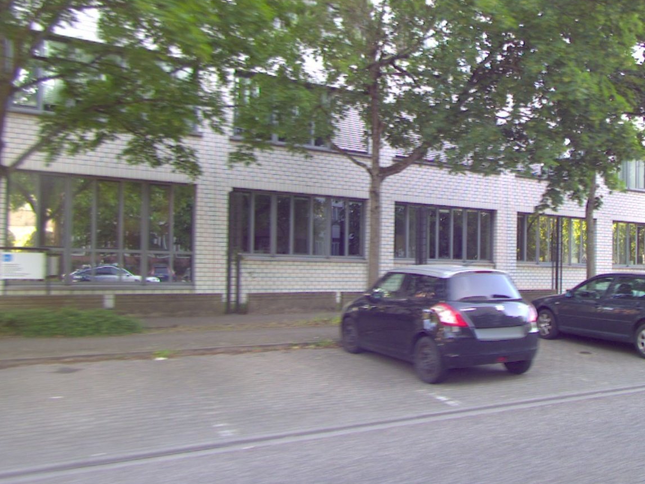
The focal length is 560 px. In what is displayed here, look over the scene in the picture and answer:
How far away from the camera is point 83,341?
9.33 metres

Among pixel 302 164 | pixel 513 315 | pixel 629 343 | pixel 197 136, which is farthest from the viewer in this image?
pixel 302 164

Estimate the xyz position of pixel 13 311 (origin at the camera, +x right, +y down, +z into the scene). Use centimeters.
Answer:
(-517, 114, 1034)

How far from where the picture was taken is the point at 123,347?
8918 mm

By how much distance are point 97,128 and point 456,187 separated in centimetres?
1209

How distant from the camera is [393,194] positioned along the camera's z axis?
64.6ft

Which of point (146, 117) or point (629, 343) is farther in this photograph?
point (146, 117)

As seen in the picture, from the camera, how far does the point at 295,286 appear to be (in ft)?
60.4

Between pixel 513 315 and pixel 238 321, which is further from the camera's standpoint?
pixel 238 321

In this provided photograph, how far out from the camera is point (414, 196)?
20.0 meters

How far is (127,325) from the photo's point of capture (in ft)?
35.5

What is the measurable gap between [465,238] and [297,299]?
439 inches

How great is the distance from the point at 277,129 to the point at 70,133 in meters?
7.57

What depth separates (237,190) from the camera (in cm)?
1481

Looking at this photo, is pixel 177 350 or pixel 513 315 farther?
pixel 177 350

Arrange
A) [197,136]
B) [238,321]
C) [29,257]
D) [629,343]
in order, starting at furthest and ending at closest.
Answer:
[197,136] → [29,257] → [238,321] → [629,343]

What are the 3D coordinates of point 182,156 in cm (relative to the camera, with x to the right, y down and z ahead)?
(-341, -204, 1470)

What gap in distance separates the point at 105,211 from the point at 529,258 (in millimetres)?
15563

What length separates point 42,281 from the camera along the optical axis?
630 inches

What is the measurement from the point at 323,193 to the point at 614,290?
431 inches

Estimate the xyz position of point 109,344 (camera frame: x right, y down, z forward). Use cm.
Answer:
(-322, 152, 911)

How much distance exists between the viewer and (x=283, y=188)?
60.7 feet

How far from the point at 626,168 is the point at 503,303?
21702mm
